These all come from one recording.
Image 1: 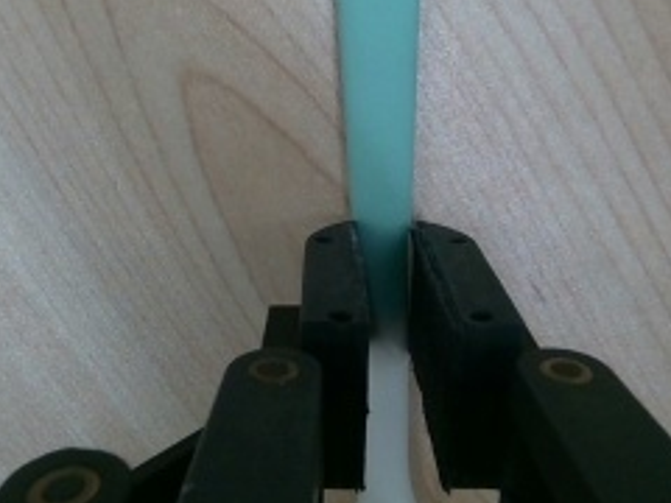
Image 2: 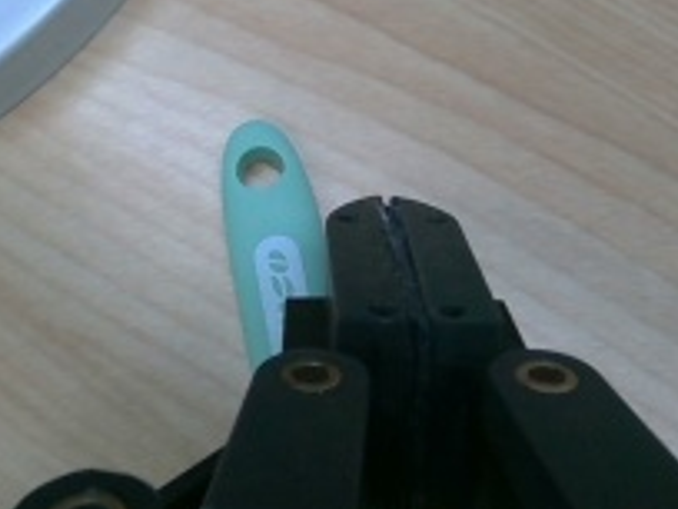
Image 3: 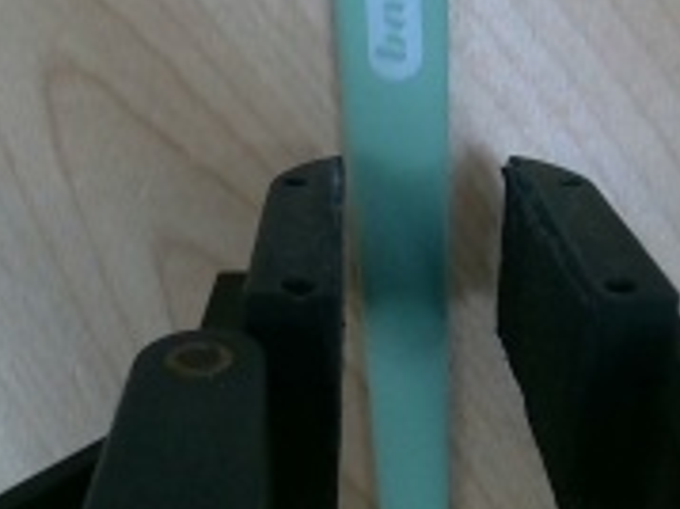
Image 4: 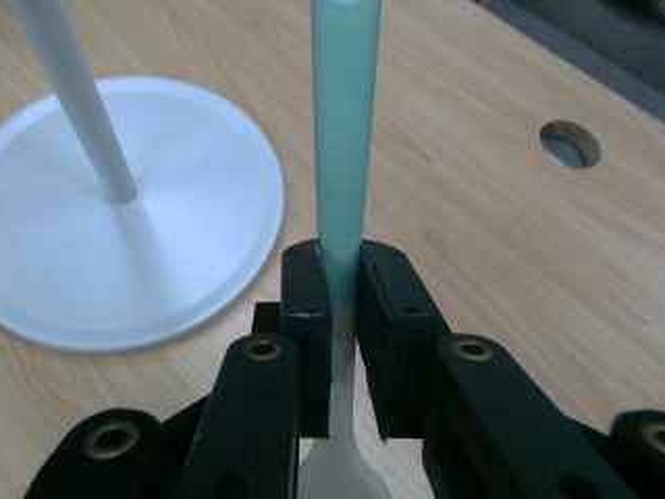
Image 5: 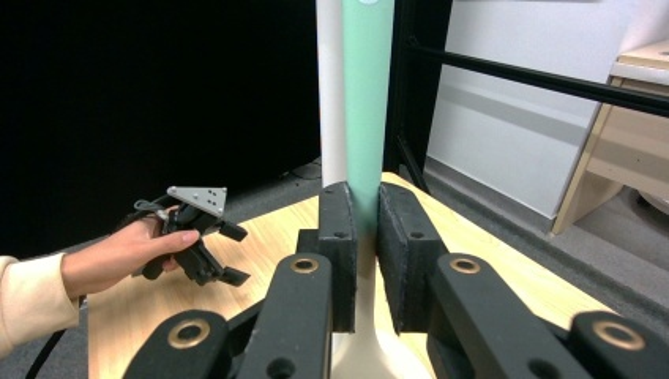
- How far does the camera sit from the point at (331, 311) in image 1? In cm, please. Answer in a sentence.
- The point at (331, 311) in image 1 lies at roughly 7.5cm from the camera.
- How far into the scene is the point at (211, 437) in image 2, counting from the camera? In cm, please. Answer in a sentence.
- The z-distance from the camera to the point at (211, 437) in image 2 is 11.1cm.
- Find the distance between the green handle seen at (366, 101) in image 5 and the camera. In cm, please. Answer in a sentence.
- The camera sees the green handle seen at (366, 101) in image 5 at a depth of 8.5cm.
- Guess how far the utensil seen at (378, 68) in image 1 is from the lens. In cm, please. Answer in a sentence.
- From where the picture was taken, the utensil seen at (378, 68) in image 1 is about 8.6cm away.
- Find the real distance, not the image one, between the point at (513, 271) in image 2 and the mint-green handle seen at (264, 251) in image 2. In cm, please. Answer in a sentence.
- The segment joining the point at (513, 271) in image 2 and the mint-green handle seen at (264, 251) in image 2 has a length of 4.1cm.
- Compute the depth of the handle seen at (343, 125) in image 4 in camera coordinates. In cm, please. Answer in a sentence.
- The handle seen at (343, 125) in image 4 is at a depth of 8.1cm.
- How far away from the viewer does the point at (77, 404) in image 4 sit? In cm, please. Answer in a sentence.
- The distance from the camera to the point at (77, 404) in image 4 comes out to 23.1cm.
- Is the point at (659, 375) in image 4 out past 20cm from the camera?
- Yes.
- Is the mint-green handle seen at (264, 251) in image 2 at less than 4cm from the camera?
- No.
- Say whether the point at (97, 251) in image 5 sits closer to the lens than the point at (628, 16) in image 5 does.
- Yes.
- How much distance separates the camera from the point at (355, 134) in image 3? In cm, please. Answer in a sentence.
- From the lens, the point at (355, 134) in image 3 is about 11.0cm away.
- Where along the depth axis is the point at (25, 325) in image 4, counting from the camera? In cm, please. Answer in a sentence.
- From the lens, the point at (25, 325) in image 4 is about 23.7cm away.
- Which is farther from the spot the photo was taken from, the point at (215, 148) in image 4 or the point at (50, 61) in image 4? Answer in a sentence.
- In terms of distance to the camera, between the point at (215, 148) in image 4 and the point at (50, 61) in image 4 the larger belongs to the point at (215, 148) in image 4.
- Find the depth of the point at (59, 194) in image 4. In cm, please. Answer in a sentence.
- The camera is separated from the point at (59, 194) in image 4 by 27.5cm.
